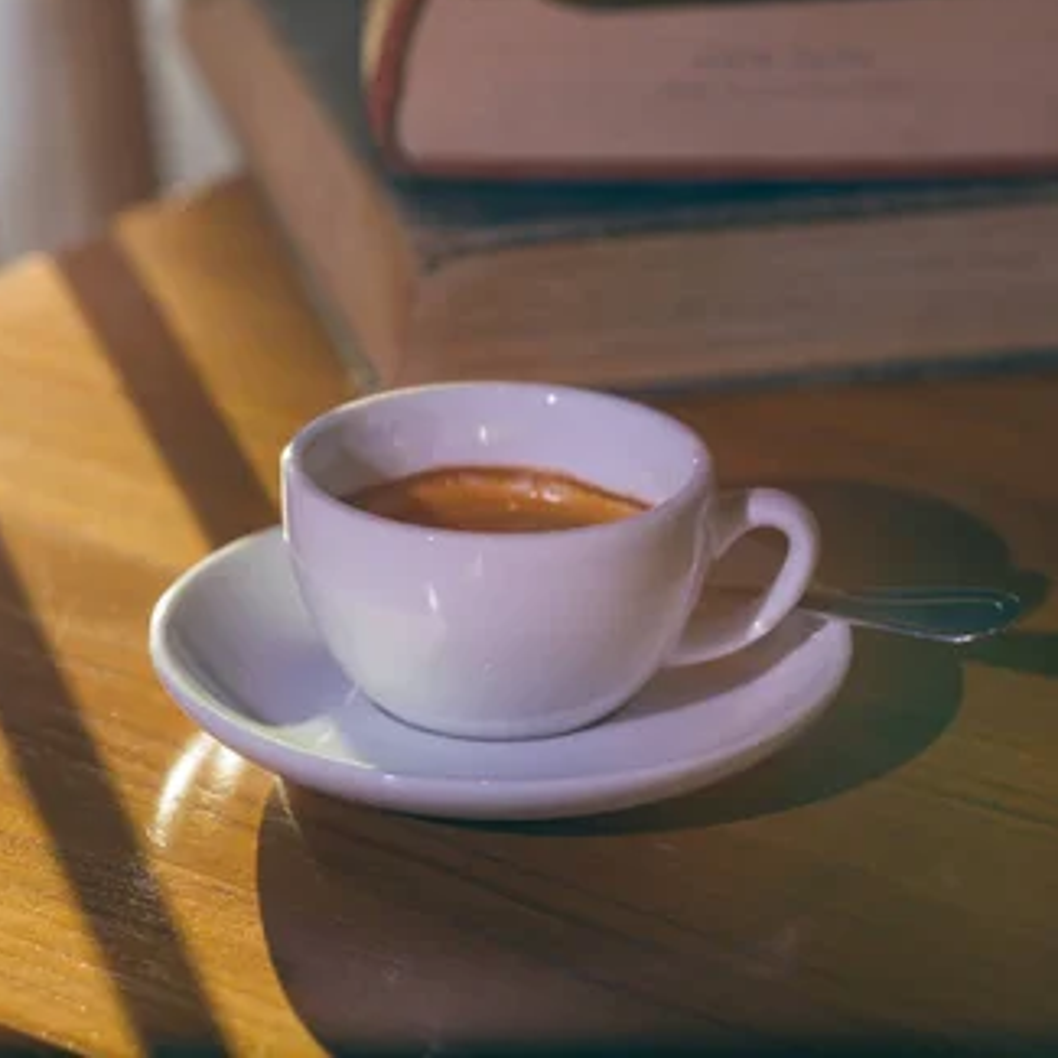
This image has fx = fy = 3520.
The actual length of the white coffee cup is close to 9.0 cm.
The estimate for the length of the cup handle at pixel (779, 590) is 3.2 cm.
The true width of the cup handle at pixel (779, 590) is 1.8 cm.
